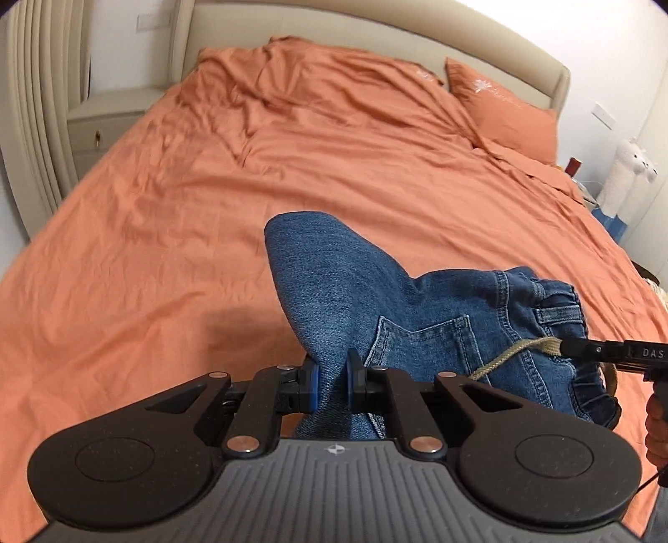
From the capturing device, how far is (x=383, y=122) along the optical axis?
0.854 m

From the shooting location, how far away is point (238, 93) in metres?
0.760

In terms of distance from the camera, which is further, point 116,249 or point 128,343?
point 116,249

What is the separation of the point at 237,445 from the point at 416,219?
519mm

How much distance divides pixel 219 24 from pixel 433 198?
105.7 centimetres

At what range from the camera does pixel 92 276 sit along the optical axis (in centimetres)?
28.2

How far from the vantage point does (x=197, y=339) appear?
11.00 inches

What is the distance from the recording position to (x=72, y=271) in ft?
0.901

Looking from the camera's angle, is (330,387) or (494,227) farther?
(494,227)

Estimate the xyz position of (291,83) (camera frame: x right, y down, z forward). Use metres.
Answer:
(-0.124, -0.574, 0.778)

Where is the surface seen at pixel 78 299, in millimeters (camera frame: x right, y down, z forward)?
(-279, 22, 254)

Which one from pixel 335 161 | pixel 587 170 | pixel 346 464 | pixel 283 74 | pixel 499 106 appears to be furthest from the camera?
pixel 587 170

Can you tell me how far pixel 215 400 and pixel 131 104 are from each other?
1302 mm

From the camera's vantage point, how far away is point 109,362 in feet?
0.751

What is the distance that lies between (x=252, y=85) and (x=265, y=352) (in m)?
0.814

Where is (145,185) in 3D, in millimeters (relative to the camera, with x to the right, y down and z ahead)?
(-310, -154, 429)

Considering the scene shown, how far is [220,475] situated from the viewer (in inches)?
1.94

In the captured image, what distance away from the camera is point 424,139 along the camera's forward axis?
830 mm

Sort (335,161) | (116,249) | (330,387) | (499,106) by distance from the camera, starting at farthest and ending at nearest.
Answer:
(499,106)
(335,161)
(116,249)
(330,387)

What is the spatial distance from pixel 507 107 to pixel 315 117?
90.4 centimetres

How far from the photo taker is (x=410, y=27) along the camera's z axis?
3.113 feet

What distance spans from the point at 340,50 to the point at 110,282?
1008 mm

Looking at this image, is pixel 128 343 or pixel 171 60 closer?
pixel 128 343
